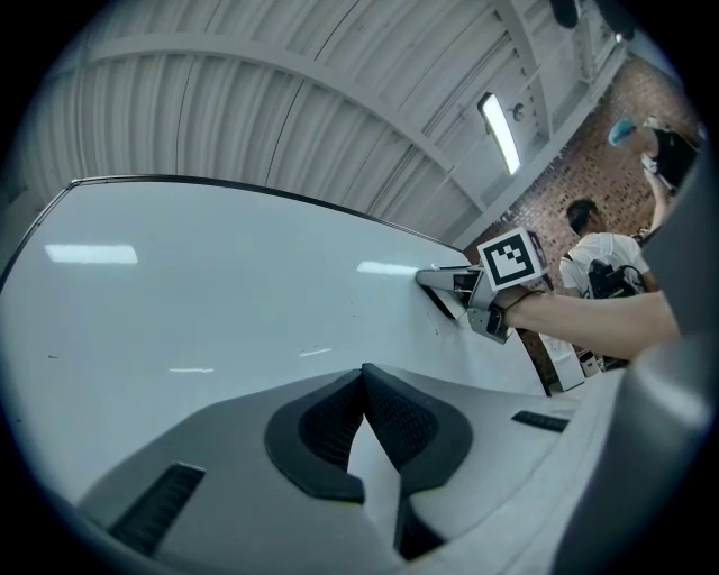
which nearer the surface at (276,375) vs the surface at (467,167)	surface at (276,375)
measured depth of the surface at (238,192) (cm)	19.8
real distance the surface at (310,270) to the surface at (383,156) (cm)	161.7
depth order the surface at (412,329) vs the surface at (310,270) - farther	surface at (412,329)
